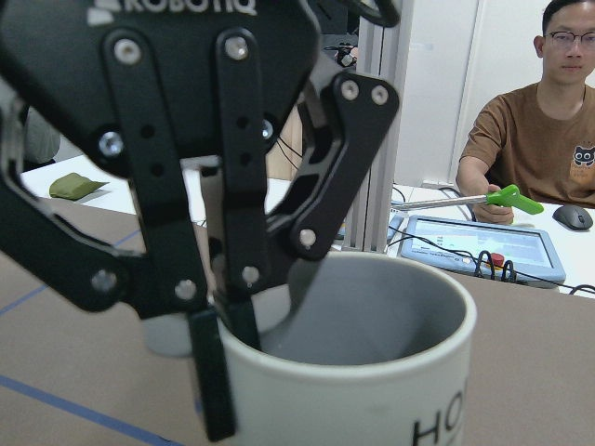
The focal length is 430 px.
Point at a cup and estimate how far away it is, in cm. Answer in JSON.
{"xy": [348, 355], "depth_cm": 18.0}
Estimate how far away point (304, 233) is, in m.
0.127
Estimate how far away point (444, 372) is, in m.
0.114
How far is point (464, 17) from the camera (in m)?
2.166
